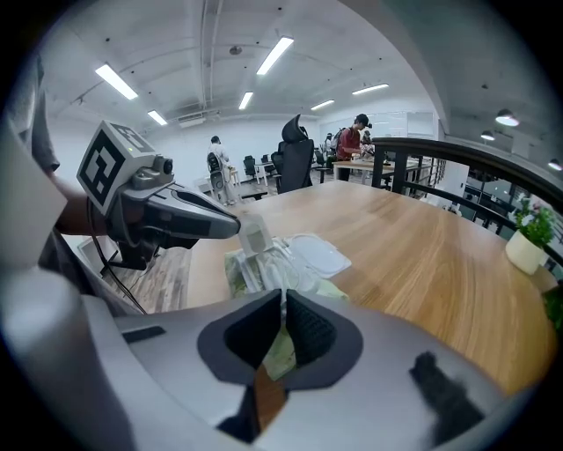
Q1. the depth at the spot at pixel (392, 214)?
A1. Close to 337mm.

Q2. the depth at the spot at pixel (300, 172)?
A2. Close to 827mm.

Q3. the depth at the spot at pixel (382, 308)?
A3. Close to 136mm.

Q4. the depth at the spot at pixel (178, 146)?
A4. Close to 3831mm.

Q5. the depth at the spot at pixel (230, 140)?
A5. Close to 4668mm.

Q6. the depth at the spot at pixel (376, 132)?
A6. Close to 3445mm.

